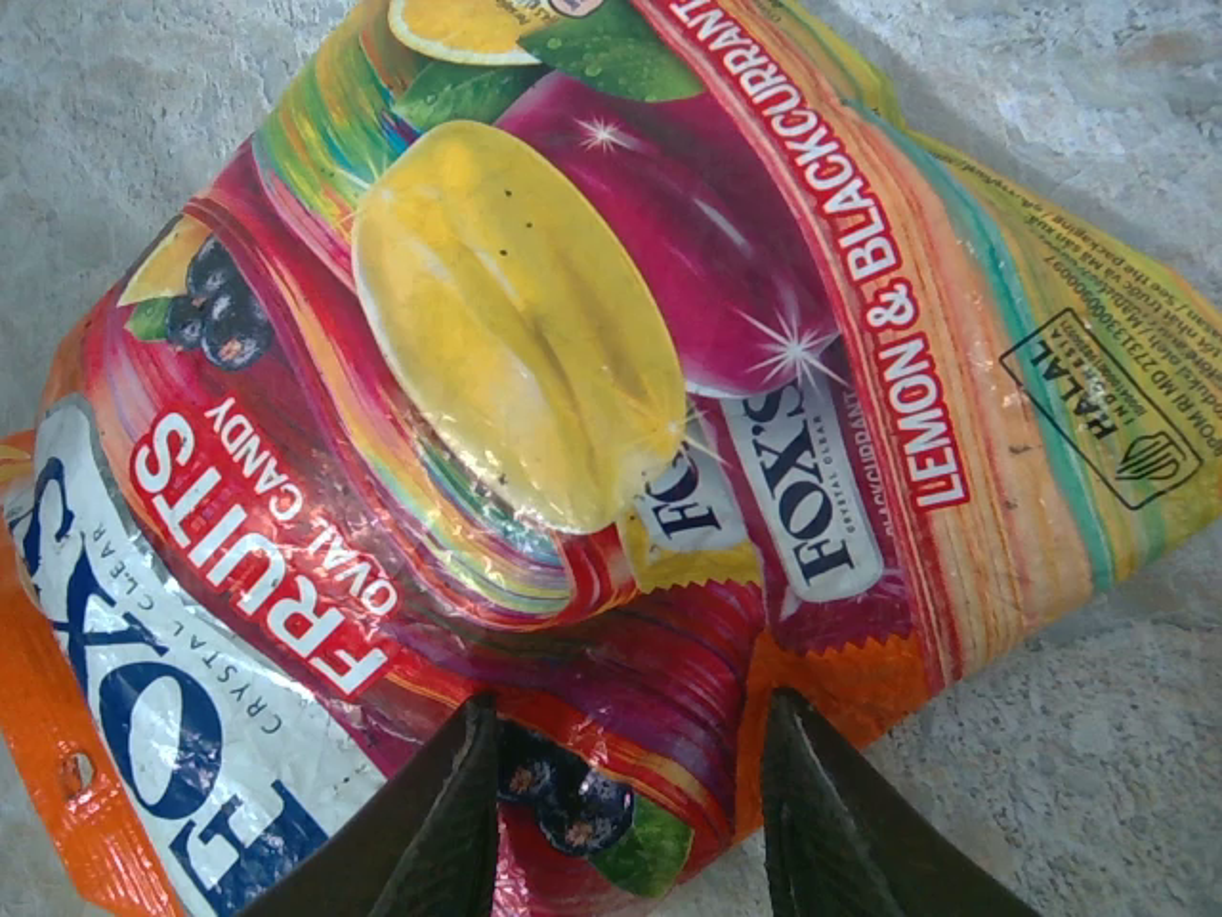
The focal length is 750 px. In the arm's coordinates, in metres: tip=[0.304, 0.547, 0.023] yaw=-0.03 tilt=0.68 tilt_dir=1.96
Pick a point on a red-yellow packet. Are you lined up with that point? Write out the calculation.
Red-yellow packet: at (573, 421)
Spot straight below the gripper: (634, 732)
Error right in the picture ≈ -0.002 m
Error up in the picture ≈ 0.038 m
Picture right, in the arm's axes = (cos(yaw), sin(yaw)) = (cos(-0.03), sin(-0.03)) = (1.000, -0.030)
Picture up, in the arm's axes = (-sin(yaw), cos(yaw)) = (0.030, 1.000)
Move = error right × picture right + error up × picture up = -0.002 × (1.000, -0.030) + 0.038 × (0.030, 1.000) = (-0.001, 0.038) m
Target = tip + move = (0.304, 0.547) + (-0.001, 0.038) = (0.303, 0.585) m
Length of the move = √((-0.001)² + 0.038²) = 0.038 m
Lined up (within 0.02 m)? 0.038 ≥ 0.02, so no
